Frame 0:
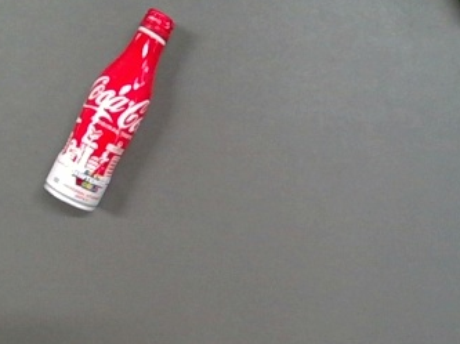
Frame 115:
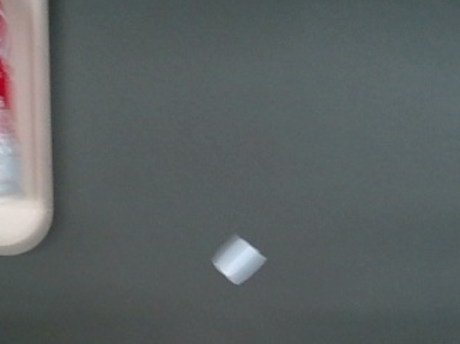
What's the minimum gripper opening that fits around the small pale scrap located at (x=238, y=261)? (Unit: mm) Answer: 31
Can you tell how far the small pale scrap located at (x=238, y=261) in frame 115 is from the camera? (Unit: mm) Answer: 396
